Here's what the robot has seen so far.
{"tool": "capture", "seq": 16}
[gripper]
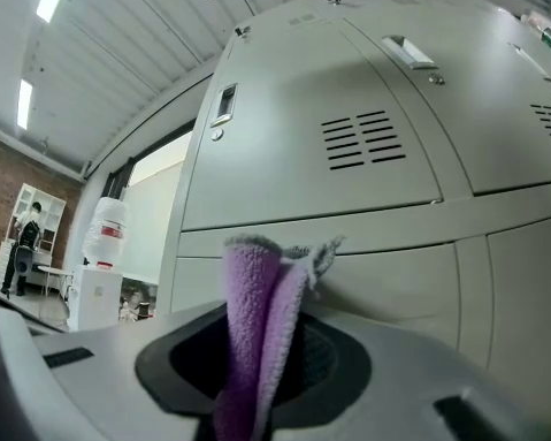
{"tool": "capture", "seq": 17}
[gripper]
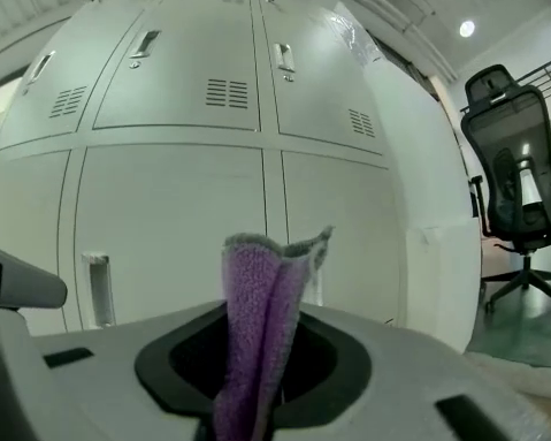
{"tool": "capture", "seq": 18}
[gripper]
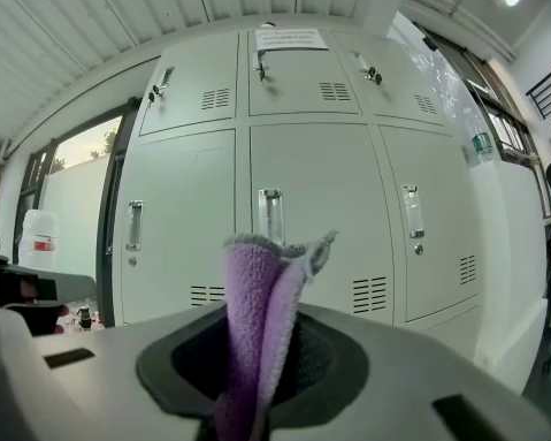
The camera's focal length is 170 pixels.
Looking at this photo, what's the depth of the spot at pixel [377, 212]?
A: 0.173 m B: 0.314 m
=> B
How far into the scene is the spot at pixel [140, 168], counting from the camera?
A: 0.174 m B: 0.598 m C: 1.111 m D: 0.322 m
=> D
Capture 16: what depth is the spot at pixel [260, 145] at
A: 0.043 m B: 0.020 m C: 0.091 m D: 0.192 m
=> D
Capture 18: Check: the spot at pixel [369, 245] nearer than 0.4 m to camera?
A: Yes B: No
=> A
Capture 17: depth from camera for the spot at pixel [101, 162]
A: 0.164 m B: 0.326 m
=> A
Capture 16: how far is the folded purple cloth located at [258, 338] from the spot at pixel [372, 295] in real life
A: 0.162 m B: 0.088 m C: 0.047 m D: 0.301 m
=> B
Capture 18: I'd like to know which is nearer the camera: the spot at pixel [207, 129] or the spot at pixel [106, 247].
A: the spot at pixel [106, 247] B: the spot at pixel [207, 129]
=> B
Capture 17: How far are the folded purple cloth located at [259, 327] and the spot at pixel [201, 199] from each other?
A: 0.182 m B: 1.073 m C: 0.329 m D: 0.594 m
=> A
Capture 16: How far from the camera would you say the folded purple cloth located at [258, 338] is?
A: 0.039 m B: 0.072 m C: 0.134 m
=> B
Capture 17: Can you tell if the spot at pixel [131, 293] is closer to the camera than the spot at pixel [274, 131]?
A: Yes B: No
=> A
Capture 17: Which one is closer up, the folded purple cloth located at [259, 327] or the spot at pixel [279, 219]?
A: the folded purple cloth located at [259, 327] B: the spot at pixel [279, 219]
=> A
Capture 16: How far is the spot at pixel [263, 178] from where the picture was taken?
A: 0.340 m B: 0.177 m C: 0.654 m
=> B
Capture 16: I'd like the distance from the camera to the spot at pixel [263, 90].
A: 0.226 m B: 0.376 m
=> A
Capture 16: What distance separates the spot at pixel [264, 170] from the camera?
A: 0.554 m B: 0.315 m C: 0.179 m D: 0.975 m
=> C
